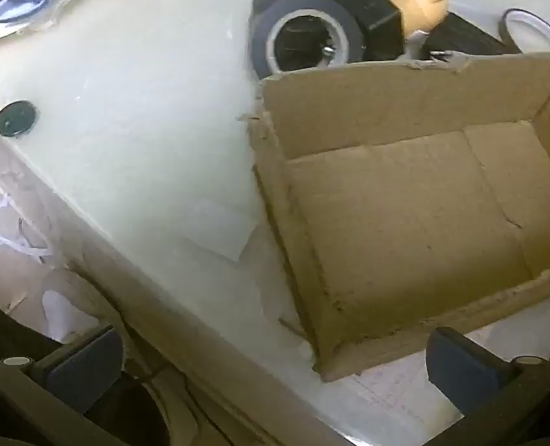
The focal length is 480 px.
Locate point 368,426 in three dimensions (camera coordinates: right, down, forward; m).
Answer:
(0.047, 0.104, 0.225)

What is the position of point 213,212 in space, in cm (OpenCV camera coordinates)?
(-3.5, -0.6, 27.5)

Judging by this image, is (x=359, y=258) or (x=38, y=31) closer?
(x=359, y=258)

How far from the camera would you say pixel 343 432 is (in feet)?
0.733

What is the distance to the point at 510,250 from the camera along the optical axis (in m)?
0.276

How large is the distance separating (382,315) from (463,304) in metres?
0.051

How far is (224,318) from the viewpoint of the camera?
0.807ft

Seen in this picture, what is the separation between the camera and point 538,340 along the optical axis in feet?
0.835

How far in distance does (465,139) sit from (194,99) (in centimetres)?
18.9

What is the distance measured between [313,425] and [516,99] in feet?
0.829

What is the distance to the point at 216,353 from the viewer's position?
0.847 ft

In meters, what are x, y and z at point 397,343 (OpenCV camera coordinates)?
(0.052, 0.051, 0.195)

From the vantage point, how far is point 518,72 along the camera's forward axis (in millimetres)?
272

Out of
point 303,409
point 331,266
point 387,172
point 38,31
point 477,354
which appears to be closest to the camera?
point 477,354

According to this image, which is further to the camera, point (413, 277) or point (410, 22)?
point (410, 22)

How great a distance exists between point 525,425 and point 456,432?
0.016m

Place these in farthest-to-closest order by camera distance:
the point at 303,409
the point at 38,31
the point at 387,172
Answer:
the point at 38,31 → the point at 387,172 → the point at 303,409

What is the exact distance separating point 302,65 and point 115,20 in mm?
157

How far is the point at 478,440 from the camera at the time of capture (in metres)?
0.068

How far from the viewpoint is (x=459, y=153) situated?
305 millimetres

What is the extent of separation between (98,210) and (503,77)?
265mm

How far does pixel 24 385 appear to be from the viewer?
0.083 meters
